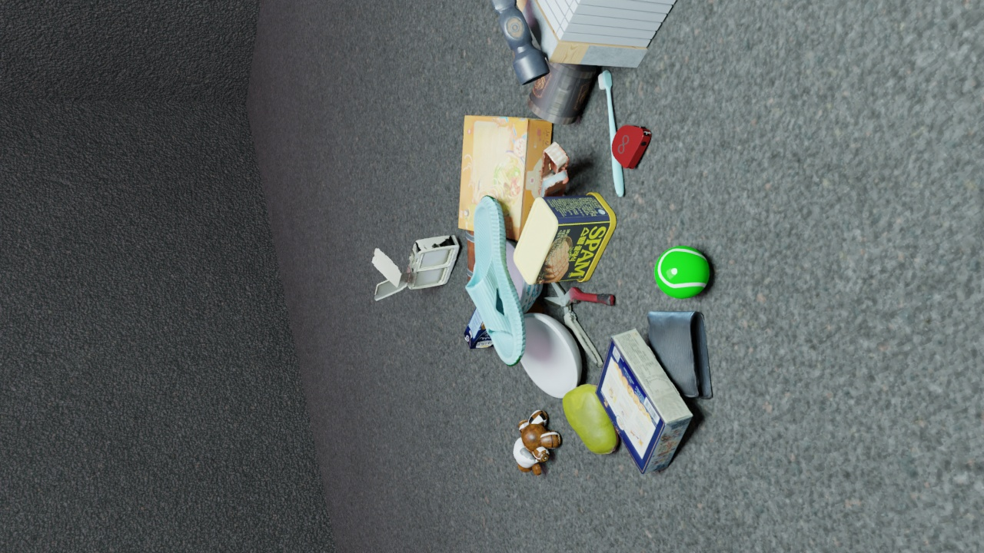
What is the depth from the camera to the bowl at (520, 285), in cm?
119.6
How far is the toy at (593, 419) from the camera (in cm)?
107.3
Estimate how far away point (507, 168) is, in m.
1.143
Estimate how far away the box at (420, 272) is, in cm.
147.4
